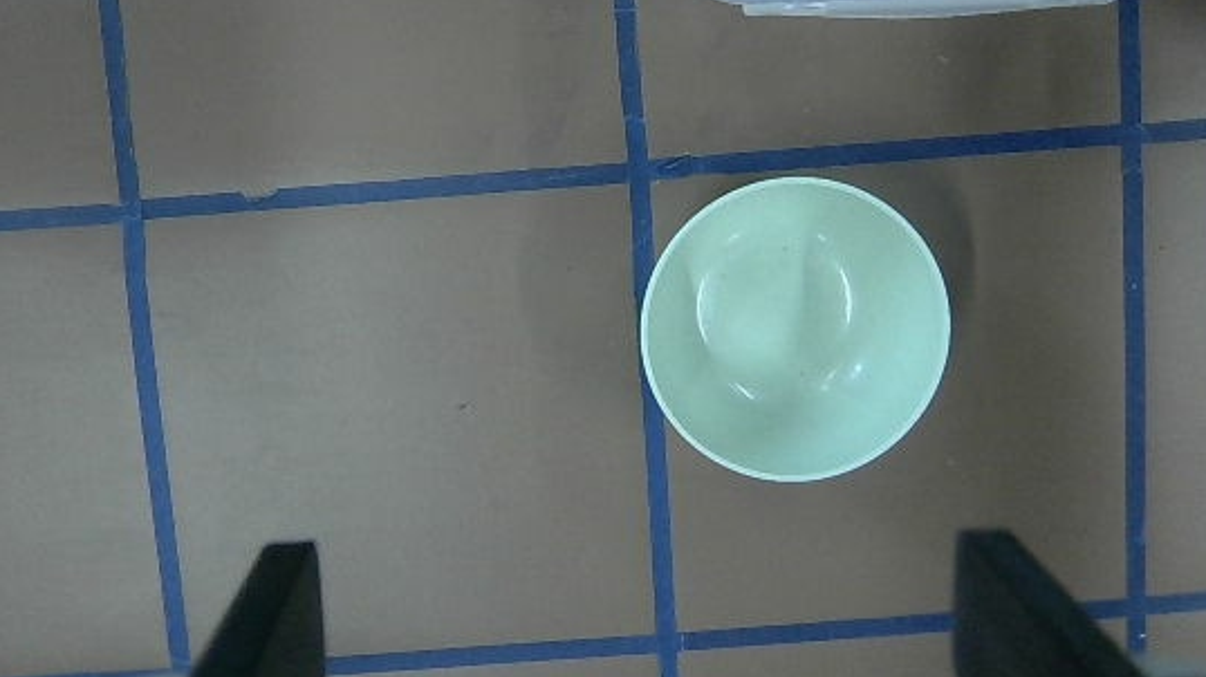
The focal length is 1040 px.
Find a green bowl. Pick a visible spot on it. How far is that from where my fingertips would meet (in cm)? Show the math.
Where the fingertips would meet: at (631, 562), depth ~ 16.0 cm
Green bowl: at (796, 323), depth ~ 49.8 cm
Forward = object depth - fingertip depth = 49.8 - 16.0 = 33.8 cm
Right of the fingertips ~ 10.5 cm
Down from the fingertips ~ 0.7 cm
Distance = sqrt(forward**2 + right**2 + down**2) = sqrt(33.8**2 + 10.5**2 + 0.7**2) = 35.4 cm
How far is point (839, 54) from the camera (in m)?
0.491
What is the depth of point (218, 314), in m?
0.504
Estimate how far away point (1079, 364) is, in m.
0.506
